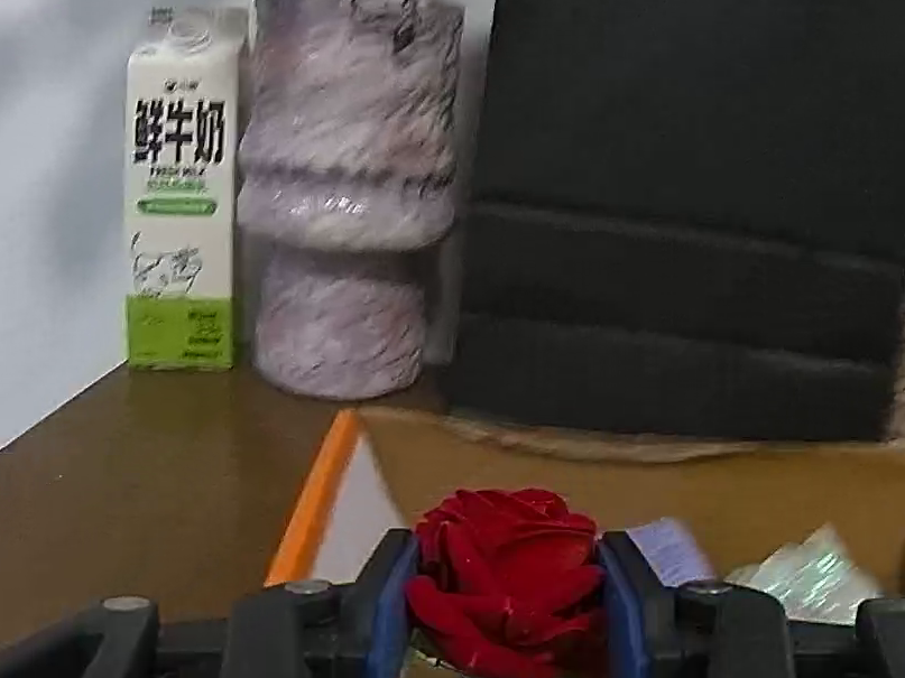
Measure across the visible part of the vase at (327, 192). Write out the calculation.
Actual span ≈ 12.7 cm
Edge pixels: (240, 189), (453, 198)
Span in pixels = sqrt((453 - 240)^2 + (198 - 189)^2) = 213 px
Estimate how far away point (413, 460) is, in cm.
31.6
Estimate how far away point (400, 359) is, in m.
0.52
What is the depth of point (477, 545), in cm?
13.1
